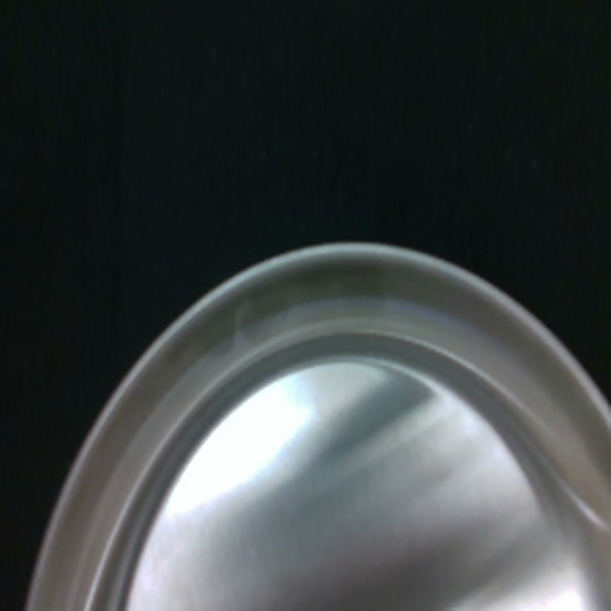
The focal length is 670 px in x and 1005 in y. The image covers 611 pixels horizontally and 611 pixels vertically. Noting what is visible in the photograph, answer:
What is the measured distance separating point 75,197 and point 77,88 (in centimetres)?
2.0

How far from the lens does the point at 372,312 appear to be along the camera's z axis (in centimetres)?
17.7

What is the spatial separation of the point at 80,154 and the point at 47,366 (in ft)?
0.131

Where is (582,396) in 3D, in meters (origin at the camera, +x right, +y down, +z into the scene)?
(0.069, 0.016, 0.174)

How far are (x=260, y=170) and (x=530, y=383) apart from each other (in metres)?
0.082

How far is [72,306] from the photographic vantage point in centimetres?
18.4

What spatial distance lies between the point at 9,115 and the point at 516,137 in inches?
5.53

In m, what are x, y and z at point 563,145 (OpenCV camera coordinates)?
(0.069, -0.030, 0.188)

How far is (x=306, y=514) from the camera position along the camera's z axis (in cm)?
17.8

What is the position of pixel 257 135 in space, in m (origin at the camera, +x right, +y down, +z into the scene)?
(-0.016, -0.032, 0.188)

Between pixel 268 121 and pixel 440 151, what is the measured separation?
0.048 meters

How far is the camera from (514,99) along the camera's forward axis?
0.618 feet

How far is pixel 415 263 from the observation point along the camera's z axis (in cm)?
17.2

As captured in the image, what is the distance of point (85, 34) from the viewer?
188mm

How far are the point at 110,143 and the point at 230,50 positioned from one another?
3.8cm

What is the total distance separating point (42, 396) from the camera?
0.183 m

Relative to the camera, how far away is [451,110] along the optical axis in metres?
0.188

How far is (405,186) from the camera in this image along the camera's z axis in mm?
187
